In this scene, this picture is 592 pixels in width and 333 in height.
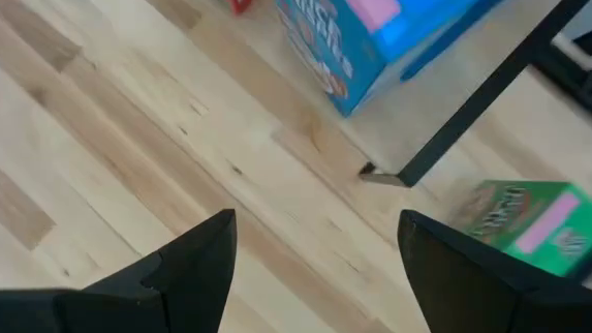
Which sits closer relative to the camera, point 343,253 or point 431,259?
point 431,259

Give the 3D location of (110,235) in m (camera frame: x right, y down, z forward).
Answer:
(-0.215, 0.079, 0.378)

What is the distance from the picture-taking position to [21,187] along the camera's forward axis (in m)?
0.383

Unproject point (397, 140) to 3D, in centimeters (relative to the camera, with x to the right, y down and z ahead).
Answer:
(6.5, -1.7, 21.7)

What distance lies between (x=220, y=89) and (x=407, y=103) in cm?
22.9

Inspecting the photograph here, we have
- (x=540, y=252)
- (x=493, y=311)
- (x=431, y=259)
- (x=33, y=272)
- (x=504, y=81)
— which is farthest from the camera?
(x=33, y=272)

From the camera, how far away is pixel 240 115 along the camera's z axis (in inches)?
14.79

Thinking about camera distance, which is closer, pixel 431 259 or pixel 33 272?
pixel 431 259

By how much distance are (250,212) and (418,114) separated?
22.0 cm

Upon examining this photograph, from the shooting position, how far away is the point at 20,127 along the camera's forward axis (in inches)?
15.15

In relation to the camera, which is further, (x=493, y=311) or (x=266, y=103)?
(x=266, y=103)

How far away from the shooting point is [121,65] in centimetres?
38.2

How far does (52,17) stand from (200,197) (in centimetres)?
27.9

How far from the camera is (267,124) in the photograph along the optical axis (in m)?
0.374

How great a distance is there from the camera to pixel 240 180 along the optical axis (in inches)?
14.72

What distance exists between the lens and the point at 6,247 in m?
0.382

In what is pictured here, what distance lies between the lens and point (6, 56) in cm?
38.7

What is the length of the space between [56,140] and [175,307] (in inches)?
16.38

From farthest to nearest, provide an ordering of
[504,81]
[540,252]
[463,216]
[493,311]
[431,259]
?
[463,216] → [540,252] → [504,81] → [431,259] → [493,311]

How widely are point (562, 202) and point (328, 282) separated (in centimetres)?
22.6

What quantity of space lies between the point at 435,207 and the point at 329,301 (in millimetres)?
156

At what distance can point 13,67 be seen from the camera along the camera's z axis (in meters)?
0.386

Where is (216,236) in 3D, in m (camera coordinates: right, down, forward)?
(-0.020, 0.018, 0.083)
